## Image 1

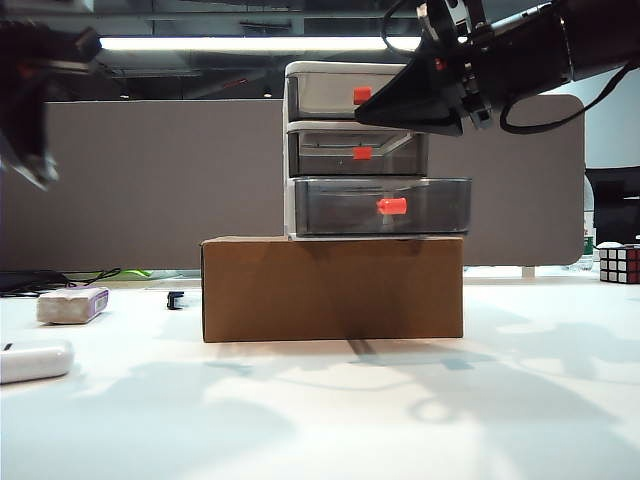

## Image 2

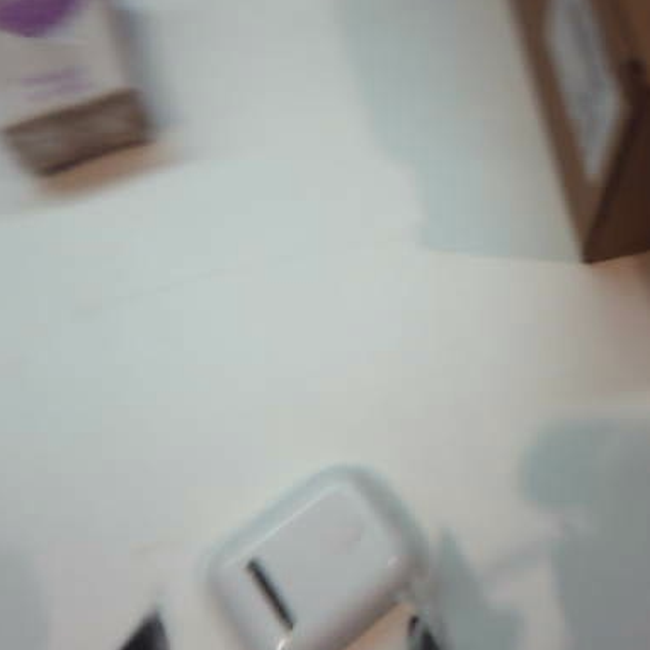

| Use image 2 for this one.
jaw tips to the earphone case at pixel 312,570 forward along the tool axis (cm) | 9.7 |
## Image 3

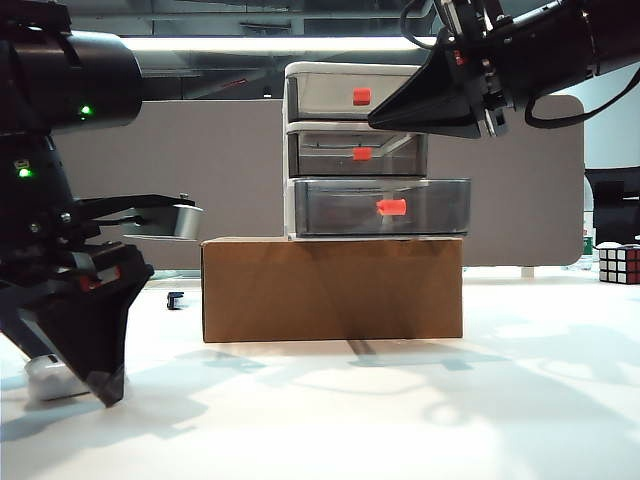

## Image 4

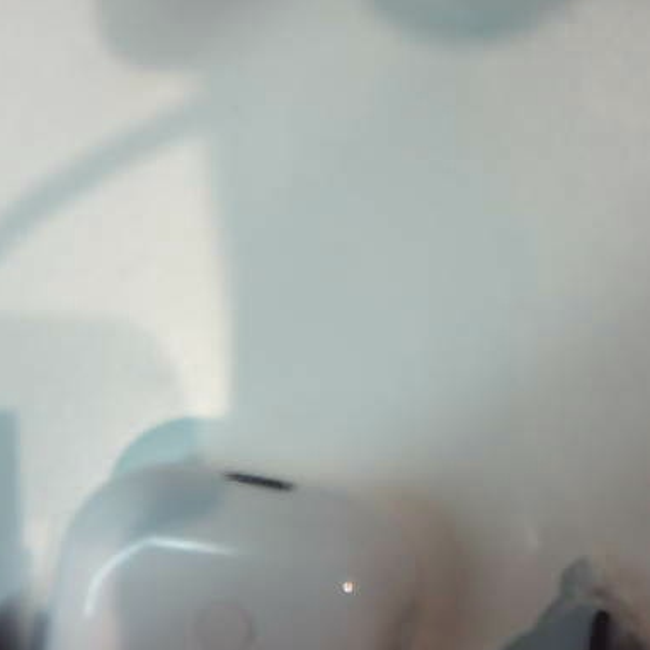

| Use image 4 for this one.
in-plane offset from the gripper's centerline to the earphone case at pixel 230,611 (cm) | left 0.5; up 1.3 |
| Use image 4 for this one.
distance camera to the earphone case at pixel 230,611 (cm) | 8.4 |
